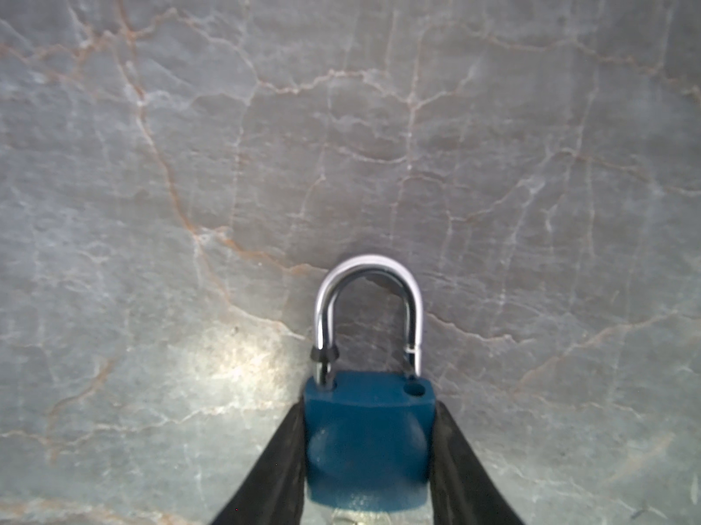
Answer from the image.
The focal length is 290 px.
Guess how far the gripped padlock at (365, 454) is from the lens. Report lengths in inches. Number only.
3.2
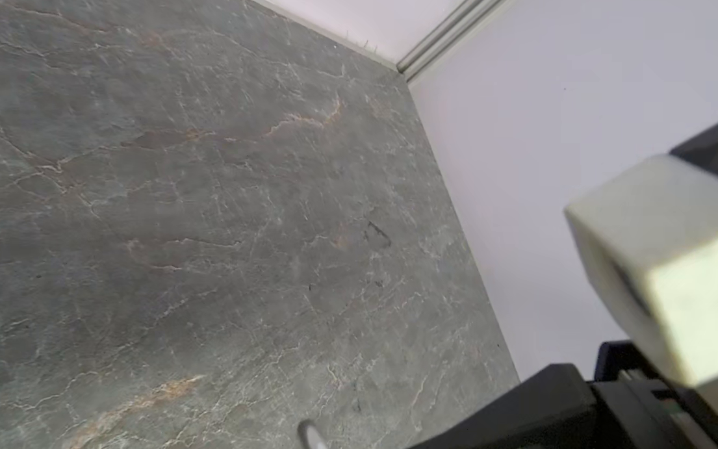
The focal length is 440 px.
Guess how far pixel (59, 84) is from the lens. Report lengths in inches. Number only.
12.3
